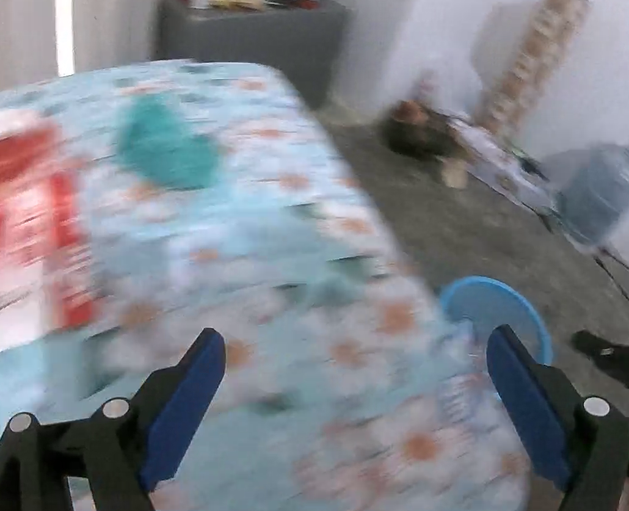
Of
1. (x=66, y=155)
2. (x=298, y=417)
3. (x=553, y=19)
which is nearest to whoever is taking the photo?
(x=298, y=417)

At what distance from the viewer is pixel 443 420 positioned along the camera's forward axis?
226 millimetres

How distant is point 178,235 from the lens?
0.263 m

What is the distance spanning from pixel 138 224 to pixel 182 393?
0.692 ft

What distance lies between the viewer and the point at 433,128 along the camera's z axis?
1.193 meters

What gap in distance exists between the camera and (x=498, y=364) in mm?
96

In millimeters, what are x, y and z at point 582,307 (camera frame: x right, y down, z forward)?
(875, 186, 1001)

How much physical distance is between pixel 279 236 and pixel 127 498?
25.3 cm

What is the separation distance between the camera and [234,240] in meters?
0.275

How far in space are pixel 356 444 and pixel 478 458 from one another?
0.088 meters

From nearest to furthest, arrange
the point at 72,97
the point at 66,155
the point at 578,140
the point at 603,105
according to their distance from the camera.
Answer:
the point at 66,155
the point at 72,97
the point at 603,105
the point at 578,140

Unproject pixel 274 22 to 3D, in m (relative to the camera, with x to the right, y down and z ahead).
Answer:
(-0.128, -0.640, 0.898)

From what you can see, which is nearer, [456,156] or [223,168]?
[223,168]

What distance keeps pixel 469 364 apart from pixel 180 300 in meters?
0.213

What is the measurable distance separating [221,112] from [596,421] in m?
0.412

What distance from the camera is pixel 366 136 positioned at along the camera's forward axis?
1300mm

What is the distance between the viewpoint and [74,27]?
73.0cm

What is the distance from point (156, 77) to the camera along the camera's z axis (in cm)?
39.1

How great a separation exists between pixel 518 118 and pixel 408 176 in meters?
0.566

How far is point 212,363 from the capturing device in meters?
0.106

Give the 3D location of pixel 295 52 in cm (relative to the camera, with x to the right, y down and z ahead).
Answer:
(-7.1, -62.2, 103.7)

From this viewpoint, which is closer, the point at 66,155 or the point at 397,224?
the point at 66,155
